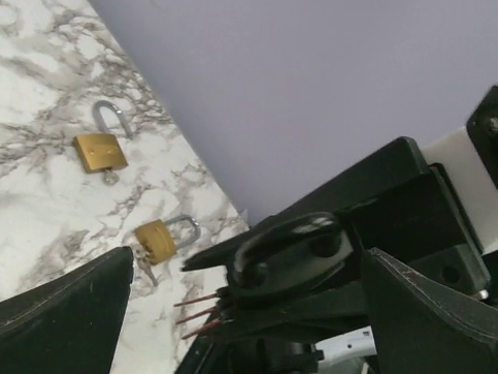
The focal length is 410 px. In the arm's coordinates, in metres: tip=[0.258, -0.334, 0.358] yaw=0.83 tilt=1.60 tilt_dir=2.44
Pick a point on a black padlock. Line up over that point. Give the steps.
Black padlock: at (286, 252)
Where the gripper would land: left of the picture
Offset right in the picture ≈ 0.023 m
Offset up in the picture ≈ 0.014 m
Picture right, in the arm's axes = (cos(yaw), sin(yaw)) = (cos(0.83), sin(0.83)) = (0.675, 0.738)
Picture up, in the arm's axes = (-sin(yaw), cos(yaw)) = (-0.738, 0.675)
Move = offset right × picture right + offset up × picture up = 0.023 × (0.675, 0.738) + 0.014 × (-0.738, 0.675) = (0.005, 0.026) m
Target = tip + move = (0.258, -0.334) + (0.005, 0.026) = (0.263, -0.308) m
Distance to move = √(0.005² + 0.026²) = 0.026 m
Lined up before moving (within 0.02 m)? 0.026 ≥ 0.02, so no
